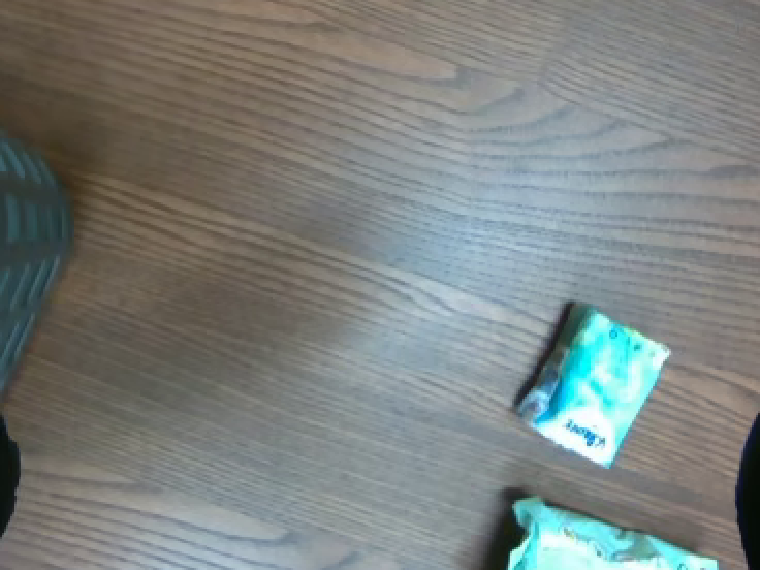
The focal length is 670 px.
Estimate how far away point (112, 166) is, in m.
0.383
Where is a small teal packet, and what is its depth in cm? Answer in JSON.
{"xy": [589, 395], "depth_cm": 35.4}
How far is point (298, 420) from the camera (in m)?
0.383
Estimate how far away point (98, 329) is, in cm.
38.2
